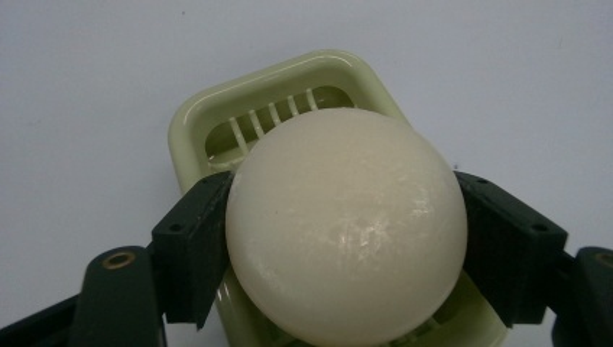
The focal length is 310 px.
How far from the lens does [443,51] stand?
6.69 inches

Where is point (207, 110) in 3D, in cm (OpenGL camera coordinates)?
(-3.9, 2.5, -12.2)

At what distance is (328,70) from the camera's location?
0.130m

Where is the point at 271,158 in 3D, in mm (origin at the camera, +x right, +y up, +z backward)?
(-9, 4, -82)

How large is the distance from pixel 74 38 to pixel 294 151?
0.176m

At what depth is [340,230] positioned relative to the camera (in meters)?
0.071

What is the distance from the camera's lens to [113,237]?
135mm

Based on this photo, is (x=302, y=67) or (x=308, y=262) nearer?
(x=308, y=262)

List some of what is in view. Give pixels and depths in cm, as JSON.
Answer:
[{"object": "pale green slotted plastic dish", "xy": [217, 130], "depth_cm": 13.0}]

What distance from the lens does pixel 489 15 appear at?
179mm

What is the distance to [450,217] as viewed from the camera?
0.076 meters

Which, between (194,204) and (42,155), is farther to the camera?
(42,155)

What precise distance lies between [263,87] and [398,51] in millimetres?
86

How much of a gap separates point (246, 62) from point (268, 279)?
131mm

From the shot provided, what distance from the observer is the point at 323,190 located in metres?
0.074

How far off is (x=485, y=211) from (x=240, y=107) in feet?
0.309

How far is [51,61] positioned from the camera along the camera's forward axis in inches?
6.74

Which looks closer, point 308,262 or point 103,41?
point 308,262
